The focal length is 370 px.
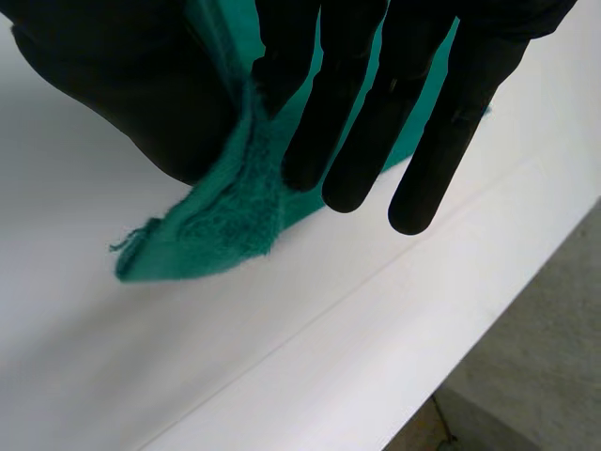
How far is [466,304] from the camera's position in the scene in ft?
1.116

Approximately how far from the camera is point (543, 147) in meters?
0.424

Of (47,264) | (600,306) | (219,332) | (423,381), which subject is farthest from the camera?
(600,306)

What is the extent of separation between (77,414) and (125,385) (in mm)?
23

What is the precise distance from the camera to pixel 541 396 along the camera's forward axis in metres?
0.968

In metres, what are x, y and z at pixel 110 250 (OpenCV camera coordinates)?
(-0.090, 0.013, 0.178)

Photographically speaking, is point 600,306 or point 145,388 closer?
point 145,388

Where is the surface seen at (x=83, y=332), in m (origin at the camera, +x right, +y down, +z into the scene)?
(-0.102, 0.052, 0.174)

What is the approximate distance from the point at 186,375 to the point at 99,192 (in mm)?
107

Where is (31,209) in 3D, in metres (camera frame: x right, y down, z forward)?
(-0.119, -0.006, 0.164)

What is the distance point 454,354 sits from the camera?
33.1cm

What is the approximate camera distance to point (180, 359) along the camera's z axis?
19.9 centimetres

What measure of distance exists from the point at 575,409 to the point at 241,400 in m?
1.054

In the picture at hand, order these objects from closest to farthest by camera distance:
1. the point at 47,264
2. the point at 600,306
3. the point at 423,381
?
the point at 47,264 < the point at 423,381 < the point at 600,306

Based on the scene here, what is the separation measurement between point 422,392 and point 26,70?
338 millimetres

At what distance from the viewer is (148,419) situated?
190 mm

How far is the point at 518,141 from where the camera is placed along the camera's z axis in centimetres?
39.4

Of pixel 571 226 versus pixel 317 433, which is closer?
pixel 317 433

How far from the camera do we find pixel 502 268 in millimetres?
376

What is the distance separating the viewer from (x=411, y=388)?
11.78 inches

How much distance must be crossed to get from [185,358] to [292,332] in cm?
6.9

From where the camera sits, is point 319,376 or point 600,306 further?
point 600,306

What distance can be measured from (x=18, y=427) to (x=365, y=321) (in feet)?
0.675
